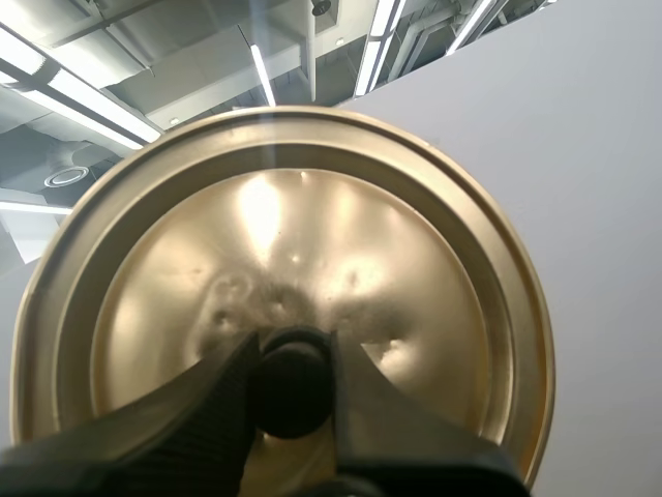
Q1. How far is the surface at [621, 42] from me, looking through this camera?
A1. About 17.7 inches.

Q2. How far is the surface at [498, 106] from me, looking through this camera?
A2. About 17.6 inches.

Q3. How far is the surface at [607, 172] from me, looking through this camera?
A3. About 17.0 inches.

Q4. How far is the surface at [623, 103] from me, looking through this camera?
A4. About 17.4 inches.

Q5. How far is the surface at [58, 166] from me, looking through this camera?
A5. About 99.7 inches.

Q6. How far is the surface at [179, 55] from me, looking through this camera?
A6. About 97.2 inches.

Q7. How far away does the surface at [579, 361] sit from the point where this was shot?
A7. That's 16.7 inches.

